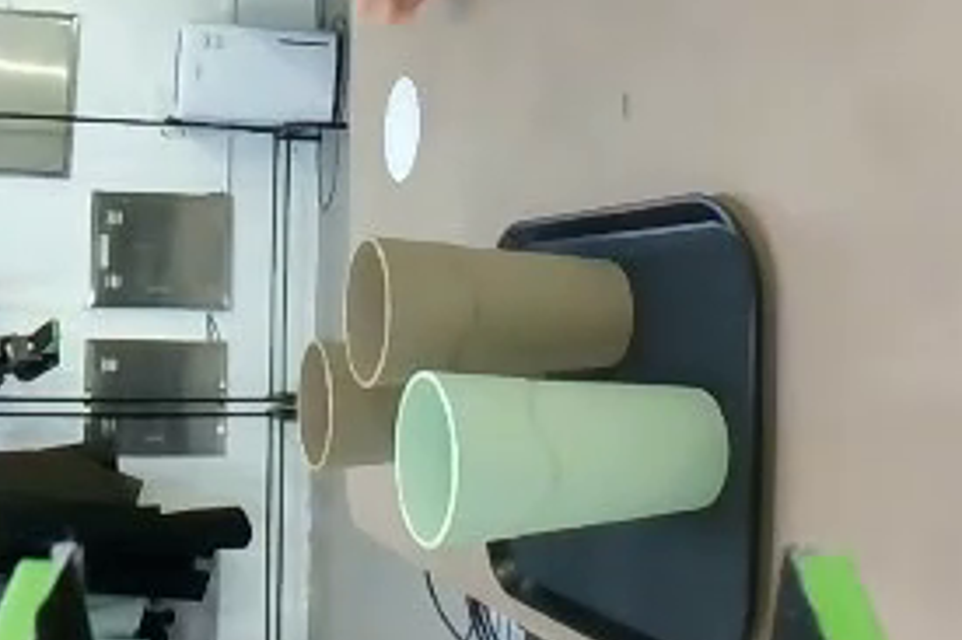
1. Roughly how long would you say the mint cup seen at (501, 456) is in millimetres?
174 mm.
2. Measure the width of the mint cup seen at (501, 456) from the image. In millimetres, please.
73 mm.
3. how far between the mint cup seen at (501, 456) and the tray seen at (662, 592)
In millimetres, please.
180 mm.
